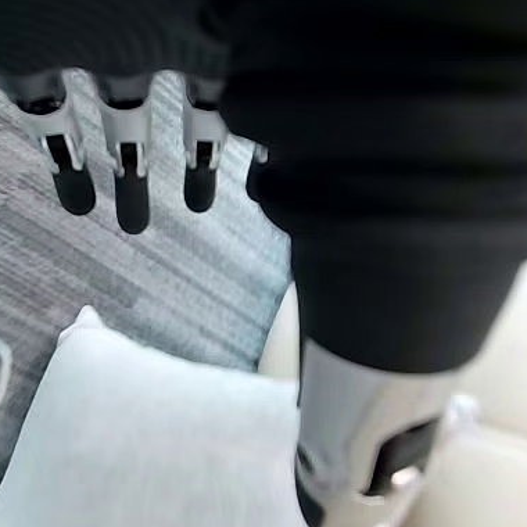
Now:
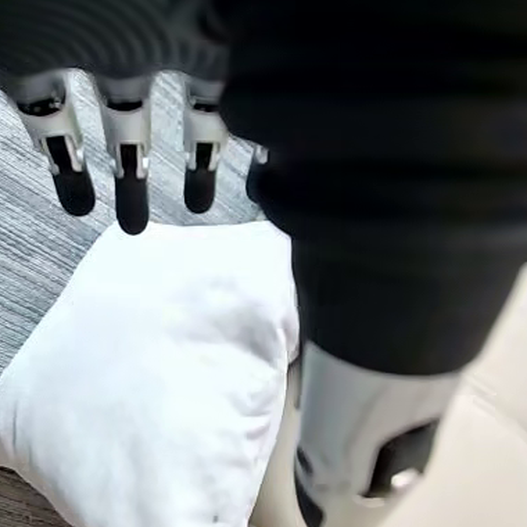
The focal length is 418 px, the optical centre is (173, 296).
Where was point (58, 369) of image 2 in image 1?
[88, 458]
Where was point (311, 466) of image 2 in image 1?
on the gripper
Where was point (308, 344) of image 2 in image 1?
on the gripper
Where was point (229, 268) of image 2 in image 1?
hidden
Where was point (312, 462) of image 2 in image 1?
on the gripper
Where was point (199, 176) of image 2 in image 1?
on the gripper
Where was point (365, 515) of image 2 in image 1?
on the gripper
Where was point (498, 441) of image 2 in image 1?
out of view
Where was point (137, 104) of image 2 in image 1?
on the gripper
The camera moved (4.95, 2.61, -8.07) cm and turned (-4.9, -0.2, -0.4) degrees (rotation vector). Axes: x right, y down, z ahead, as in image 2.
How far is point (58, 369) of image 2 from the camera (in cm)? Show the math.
Same point in image 1: (88, 458)
Lens distortion: small
With the camera's turn undone = (88, 458) rotated by (4.9, 0.2, 0.4) degrees = (91, 417)
Disparity in y = 417 - 369 = 48 px
Pixels from centre = 417 - 296 = 121 px
Depth = (focal length * move down - pixels from centre * move ahead) / disparity = (418 * 2.61 - 121 * (-8.07)) / 48 = (1090.98 - (-976.47)) / 48 = 2067.45 / 48 = 43.1 cm
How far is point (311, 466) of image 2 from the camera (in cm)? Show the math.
Same point in image 1: it moves with the camera, so can't triangulate
Estimated depth: about 8.2 cm
